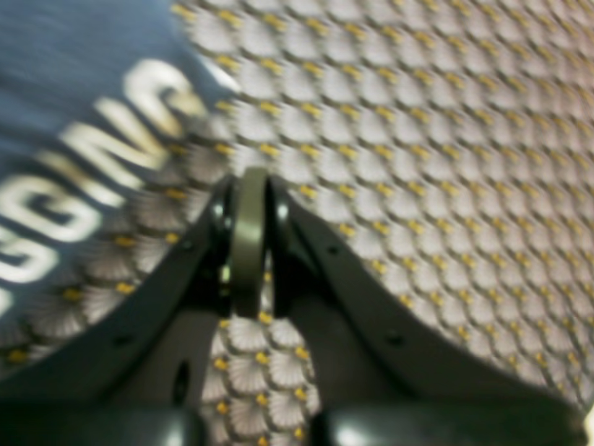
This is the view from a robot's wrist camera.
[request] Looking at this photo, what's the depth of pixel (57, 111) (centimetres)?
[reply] roughly 12.0 cm
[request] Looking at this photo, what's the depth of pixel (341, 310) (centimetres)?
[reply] roughly 6.7 cm
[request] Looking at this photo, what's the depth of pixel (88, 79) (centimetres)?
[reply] roughly 12.1 cm
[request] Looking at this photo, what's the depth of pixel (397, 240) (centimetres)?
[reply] roughly 24.7 cm
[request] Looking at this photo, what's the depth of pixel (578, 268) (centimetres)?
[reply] roughly 31.6 cm
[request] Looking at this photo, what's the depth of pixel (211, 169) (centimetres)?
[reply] roughly 19.8 cm
